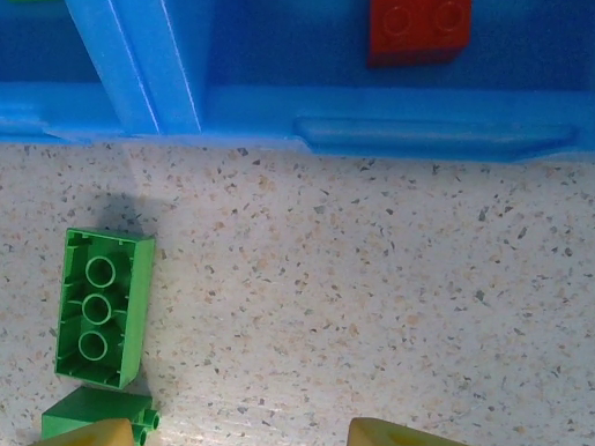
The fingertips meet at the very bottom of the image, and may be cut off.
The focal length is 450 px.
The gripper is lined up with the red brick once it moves 6.0 cm to the right and 8.1 cm up.
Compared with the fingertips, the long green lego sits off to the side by 5.8 cm to the left.
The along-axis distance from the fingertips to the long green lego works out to 10.1 cm.
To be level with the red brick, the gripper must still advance 10.3 cm.
